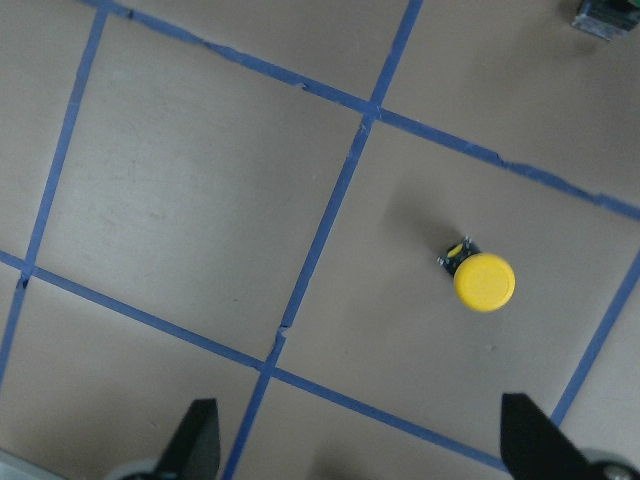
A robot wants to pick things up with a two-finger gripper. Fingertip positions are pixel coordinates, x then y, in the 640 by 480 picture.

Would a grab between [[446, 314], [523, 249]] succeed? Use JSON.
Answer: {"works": true}

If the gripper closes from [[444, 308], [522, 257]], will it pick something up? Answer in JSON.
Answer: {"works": true}

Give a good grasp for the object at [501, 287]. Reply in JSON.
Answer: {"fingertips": [[443, 299], [508, 245]]}

